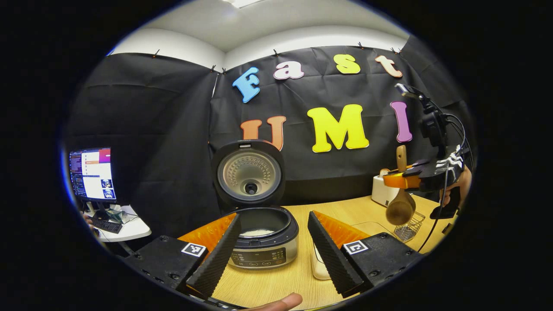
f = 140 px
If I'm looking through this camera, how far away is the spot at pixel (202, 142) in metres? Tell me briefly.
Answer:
Close to 0.889 meters.
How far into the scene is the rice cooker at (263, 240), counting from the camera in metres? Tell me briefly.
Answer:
Somewhere near 0.215 meters.
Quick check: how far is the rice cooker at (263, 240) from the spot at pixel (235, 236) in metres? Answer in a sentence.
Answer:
I get 0.138 meters.
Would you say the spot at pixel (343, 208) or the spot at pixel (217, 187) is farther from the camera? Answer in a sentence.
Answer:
The spot at pixel (343, 208), it's more distant.
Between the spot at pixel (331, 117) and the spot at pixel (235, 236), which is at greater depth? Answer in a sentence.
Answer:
The spot at pixel (331, 117) is the farther one.
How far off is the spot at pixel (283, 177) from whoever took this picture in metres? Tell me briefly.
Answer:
0.395 meters or so.
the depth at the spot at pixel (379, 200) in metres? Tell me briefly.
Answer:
0.514 meters from the camera.
